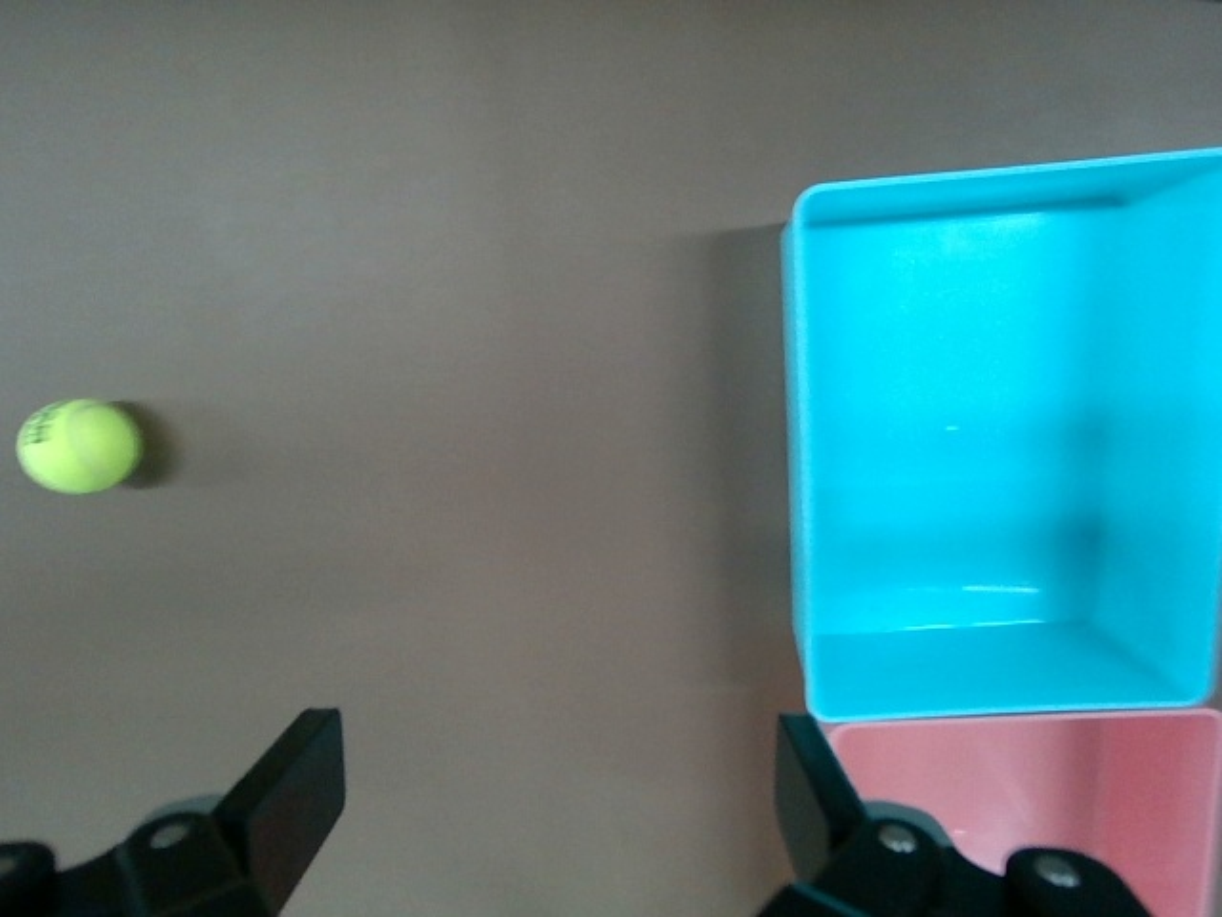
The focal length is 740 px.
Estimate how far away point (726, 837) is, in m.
0.583
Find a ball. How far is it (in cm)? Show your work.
Position in the image: (79, 446)
Edges: (80, 400), (80, 493)
Apparent span = 493 - 400 = 93 px
Actual span ~ 6.2 cm
Depth = focal length * actual span / apparent span = 740 * 6.2 / 93 = 49.3 cm
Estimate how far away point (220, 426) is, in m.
0.529
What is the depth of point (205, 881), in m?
0.096
